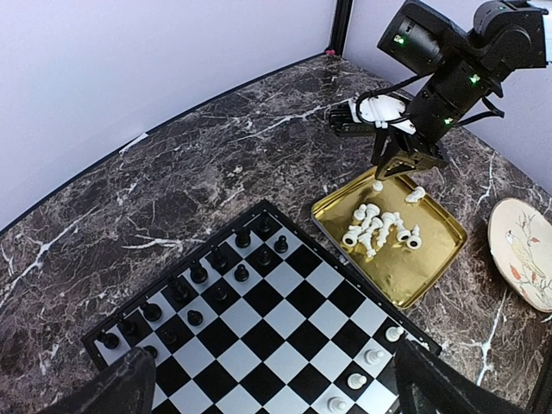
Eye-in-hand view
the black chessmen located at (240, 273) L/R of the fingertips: left
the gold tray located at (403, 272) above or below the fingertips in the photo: above
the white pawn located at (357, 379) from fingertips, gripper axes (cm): 8 to the right / 16 down / 9 forward
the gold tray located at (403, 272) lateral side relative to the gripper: right
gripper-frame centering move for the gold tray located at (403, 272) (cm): 16 to the right / 12 down
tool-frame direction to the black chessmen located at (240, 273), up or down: down
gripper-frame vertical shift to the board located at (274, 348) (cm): 15 down
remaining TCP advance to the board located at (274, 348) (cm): 13
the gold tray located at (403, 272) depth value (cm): 33
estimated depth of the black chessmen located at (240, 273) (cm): 30
